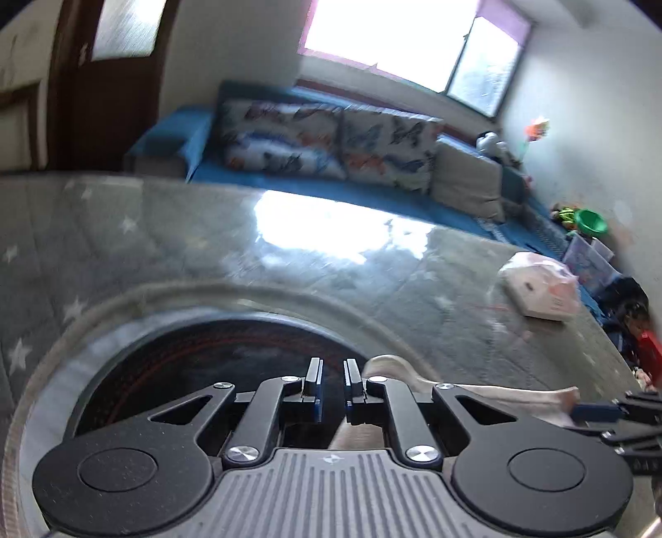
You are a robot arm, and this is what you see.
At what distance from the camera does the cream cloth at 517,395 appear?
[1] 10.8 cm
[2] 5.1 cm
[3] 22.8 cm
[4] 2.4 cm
3
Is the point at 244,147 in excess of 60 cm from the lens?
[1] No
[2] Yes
2
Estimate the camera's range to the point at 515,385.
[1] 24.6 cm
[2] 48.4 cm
1
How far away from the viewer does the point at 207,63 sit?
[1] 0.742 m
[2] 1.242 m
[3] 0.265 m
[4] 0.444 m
2
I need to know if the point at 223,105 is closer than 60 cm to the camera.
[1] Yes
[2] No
2
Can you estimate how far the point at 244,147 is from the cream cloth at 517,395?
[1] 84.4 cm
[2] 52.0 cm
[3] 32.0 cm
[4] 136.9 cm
4
